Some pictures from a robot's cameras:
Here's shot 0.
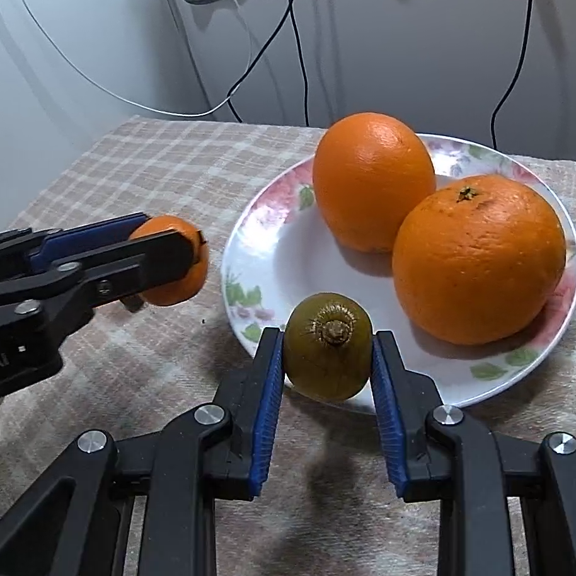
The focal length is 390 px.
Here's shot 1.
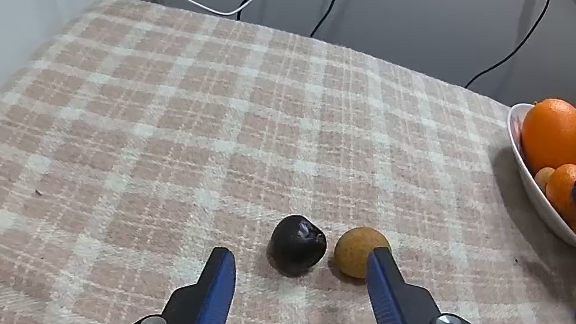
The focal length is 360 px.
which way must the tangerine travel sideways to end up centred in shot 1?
Left

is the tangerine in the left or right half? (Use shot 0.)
Left

